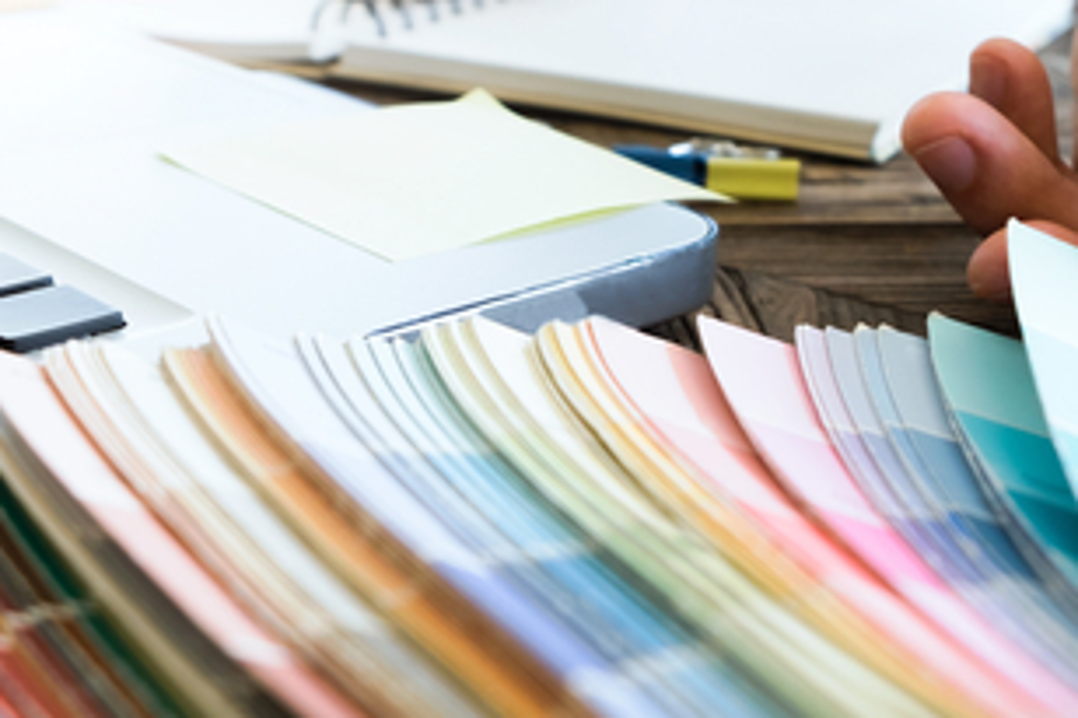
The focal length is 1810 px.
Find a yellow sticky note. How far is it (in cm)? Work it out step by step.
Location: (425, 176)
Endpoints: (166, 155), (719, 197)
Size in the image = sqrt((719 - 166)^2 + (197 - 155)^2) = 555 px
Physical size: about 10.4 cm
Distance from the camera = focal length * physical size / size in the image = 1810 * 10.4 / 555 = 33.9 cm
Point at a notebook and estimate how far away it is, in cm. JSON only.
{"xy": [596, 26], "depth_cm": 48.3}
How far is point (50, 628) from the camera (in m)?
0.220
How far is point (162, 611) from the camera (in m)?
0.214
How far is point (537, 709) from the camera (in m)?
0.201
